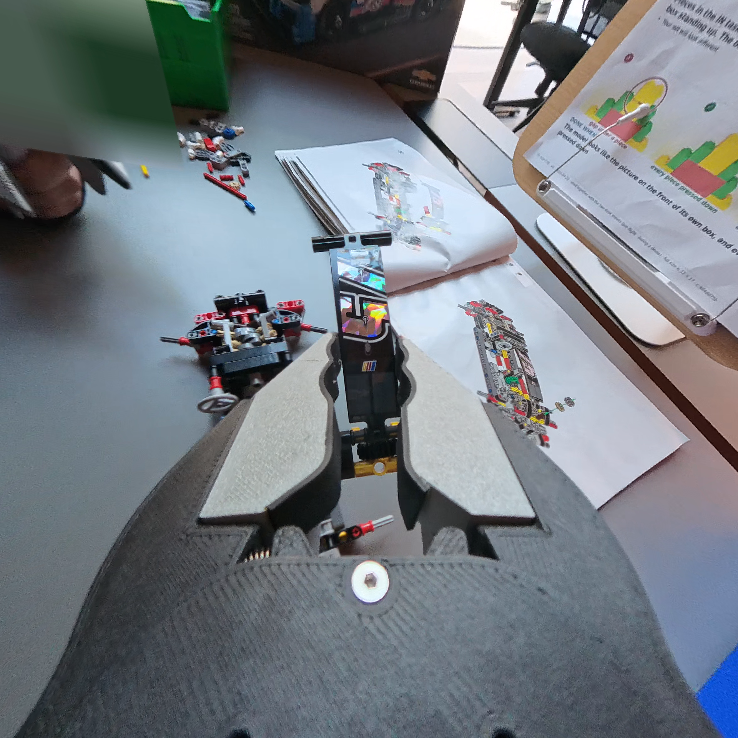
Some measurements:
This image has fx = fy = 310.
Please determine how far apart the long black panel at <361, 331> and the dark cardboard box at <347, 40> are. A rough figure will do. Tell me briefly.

That's roughly 26 inches.

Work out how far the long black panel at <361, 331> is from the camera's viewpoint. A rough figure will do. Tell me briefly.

About 5 inches.

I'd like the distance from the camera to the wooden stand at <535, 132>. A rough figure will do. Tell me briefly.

Somewhere near 13 inches.

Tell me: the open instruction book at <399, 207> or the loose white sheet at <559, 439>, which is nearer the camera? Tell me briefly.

The loose white sheet.

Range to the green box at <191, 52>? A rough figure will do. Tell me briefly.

It's roughly 15 inches from the lens.

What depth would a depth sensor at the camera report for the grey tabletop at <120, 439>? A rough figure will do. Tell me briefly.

The grey tabletop at <120, 439> sits about 9 inches away.

